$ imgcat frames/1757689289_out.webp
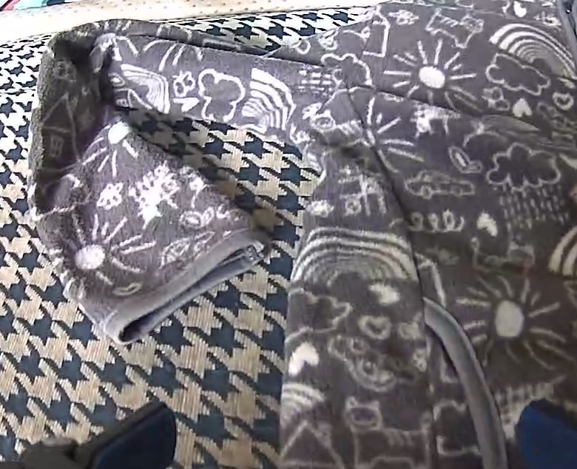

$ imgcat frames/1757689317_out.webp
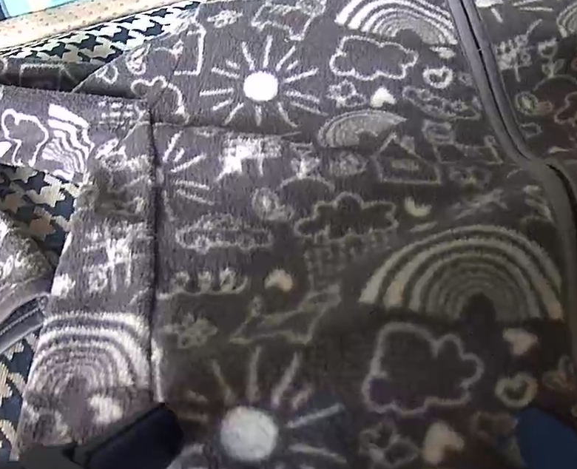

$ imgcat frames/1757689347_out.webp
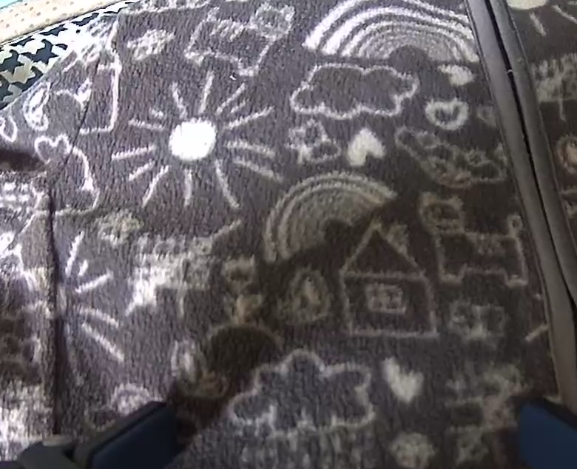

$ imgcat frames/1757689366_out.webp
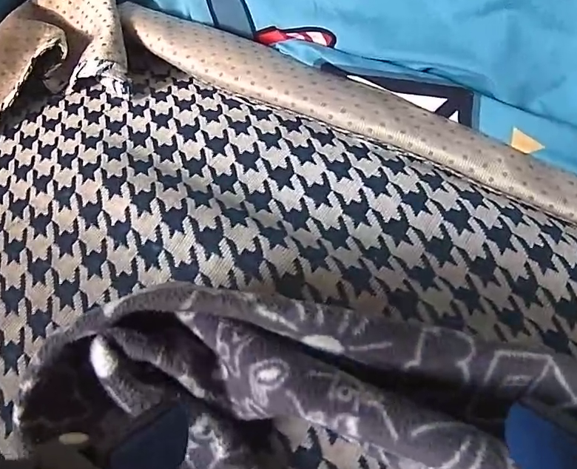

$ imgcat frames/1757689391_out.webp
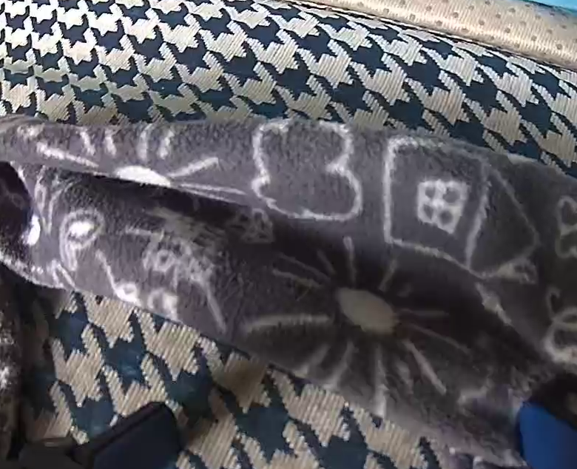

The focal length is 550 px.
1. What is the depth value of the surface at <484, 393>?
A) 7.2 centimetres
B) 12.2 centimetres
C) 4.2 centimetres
B
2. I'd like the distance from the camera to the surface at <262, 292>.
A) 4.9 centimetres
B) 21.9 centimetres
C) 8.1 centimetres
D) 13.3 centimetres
D
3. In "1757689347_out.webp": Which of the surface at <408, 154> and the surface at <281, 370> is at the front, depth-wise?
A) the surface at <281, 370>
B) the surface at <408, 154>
A
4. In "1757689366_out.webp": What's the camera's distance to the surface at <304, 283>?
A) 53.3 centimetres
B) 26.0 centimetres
B
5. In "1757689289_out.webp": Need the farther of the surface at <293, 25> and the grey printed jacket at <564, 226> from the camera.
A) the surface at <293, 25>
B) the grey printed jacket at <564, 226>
A
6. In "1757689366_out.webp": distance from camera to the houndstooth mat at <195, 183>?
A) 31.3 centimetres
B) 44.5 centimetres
A
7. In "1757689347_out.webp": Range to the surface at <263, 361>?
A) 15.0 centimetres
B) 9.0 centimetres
A
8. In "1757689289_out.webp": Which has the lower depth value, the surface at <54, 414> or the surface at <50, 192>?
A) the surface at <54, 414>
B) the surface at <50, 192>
A
